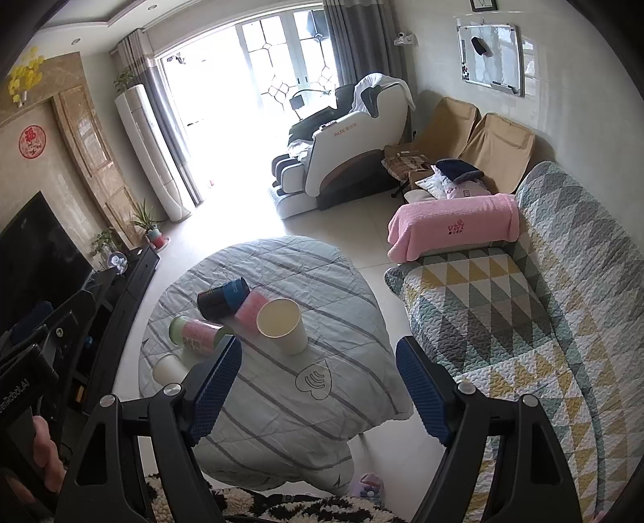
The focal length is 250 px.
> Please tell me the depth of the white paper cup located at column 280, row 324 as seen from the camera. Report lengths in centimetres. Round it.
38 cm.
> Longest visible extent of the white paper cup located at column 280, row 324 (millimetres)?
96 mm.
